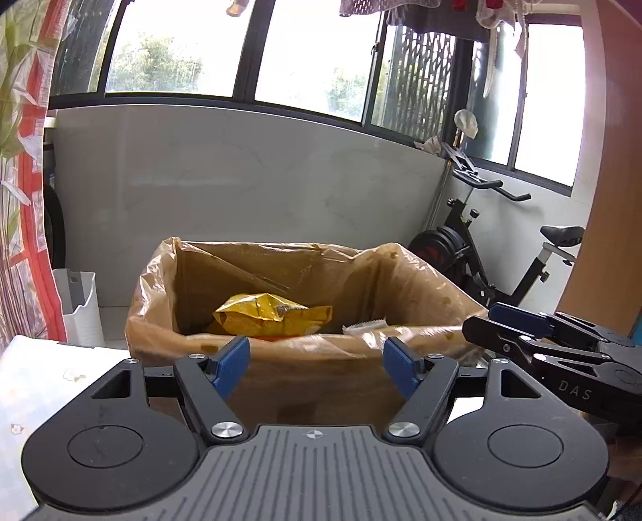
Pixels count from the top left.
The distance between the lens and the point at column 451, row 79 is 1.7 meters.
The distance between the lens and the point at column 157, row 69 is 1.0 meters.
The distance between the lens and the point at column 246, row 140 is 1.2 meters.
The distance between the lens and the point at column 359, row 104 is 1.5 meters.
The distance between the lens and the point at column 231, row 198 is 1.3 meters.
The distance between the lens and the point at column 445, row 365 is 0.1 meters.
